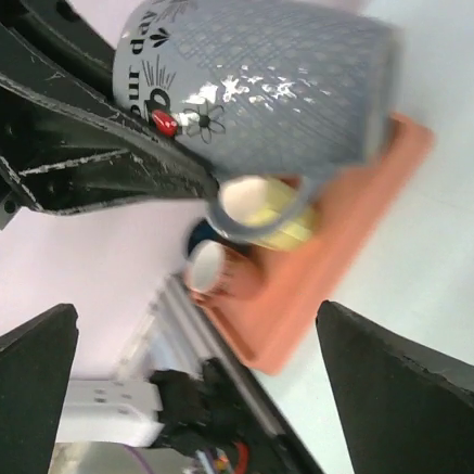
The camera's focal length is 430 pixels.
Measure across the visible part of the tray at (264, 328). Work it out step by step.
Actual size: about 34.2 cm
Edges: (233, 351), (416, 124)
Size in the image = sqrt((416 - 233)^2 + (351 - 124)^2) = 292 px
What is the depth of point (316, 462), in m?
0.47
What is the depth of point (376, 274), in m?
0.47
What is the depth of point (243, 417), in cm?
55.4
